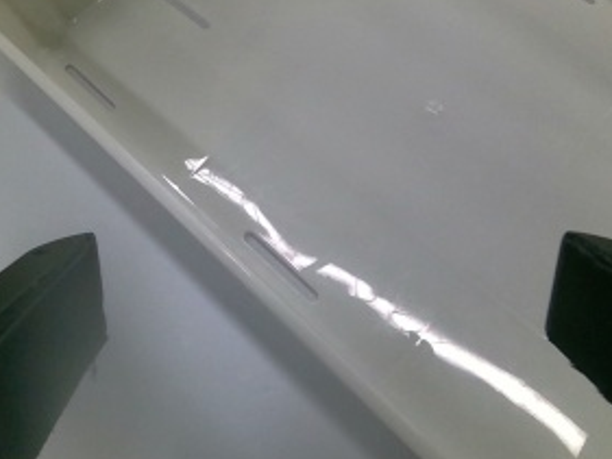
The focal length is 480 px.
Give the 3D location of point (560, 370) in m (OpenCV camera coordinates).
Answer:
(0.082, 0.045, 0.157)

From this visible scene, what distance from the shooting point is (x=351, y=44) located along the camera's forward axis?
20.2 centimetres

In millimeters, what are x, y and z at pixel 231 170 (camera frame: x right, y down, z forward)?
(-29, -23, 184)

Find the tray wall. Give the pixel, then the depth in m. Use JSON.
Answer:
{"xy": [277, 262], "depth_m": 0.171}

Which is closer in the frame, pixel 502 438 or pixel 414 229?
pixel 502 438

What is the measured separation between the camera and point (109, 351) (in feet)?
0.533

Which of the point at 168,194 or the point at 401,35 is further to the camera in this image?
the point at 401,35

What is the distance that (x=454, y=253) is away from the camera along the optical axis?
17.1 centimetres

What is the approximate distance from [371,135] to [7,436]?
155 mm

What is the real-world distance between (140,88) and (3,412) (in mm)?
164

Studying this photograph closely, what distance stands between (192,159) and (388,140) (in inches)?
3.05

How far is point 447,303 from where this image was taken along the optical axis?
0.165 m

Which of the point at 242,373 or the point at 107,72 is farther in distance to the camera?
the point at 107,72

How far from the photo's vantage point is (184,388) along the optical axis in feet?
0.518

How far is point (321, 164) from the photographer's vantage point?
18.4 cm

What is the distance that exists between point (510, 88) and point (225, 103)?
0.379ft

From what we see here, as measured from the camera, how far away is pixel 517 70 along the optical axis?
195 mm

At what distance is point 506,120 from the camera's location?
0.188 m
